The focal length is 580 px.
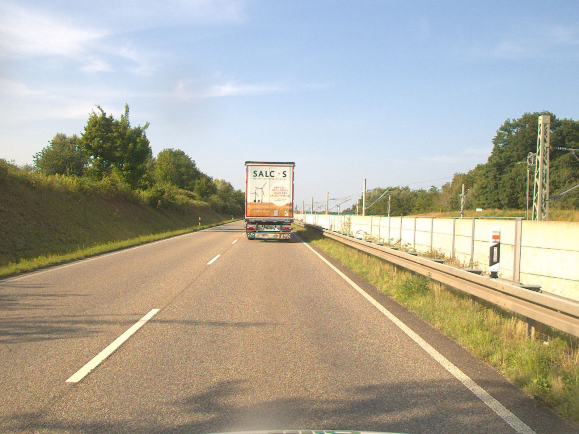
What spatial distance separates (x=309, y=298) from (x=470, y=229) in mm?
26290

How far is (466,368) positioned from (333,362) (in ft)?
4.34

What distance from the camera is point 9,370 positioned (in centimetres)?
550

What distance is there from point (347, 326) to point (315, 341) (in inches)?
40.5

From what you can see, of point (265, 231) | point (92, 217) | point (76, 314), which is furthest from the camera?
point (265, 231)

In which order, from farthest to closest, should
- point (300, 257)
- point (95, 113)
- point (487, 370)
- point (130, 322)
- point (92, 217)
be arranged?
point (95, 113) → point (92, 217) → point (300, 257) → point (130, 322) → point (487, 370)

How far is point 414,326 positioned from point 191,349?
3.12 metres

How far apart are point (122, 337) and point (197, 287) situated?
188 inches

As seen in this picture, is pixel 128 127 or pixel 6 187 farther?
pixel 128 127

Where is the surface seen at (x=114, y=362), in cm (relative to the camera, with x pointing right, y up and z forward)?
(-177, -140, 588)

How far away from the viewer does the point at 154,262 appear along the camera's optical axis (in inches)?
679

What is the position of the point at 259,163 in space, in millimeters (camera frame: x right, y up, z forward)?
(-1526, 2618, 29818)

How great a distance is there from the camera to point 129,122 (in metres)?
49.4

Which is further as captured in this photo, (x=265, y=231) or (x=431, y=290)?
(x=265, y=231)

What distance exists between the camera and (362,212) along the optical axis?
243ft

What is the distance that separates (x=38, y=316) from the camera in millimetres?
8266

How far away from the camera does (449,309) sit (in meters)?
8.69

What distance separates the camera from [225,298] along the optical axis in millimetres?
10300

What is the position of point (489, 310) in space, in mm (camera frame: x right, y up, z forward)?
(2993, -1335, 8789)

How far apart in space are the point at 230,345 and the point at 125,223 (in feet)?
106

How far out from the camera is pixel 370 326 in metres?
7.90

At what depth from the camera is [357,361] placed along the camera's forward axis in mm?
6043

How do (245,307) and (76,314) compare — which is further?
(245,307)
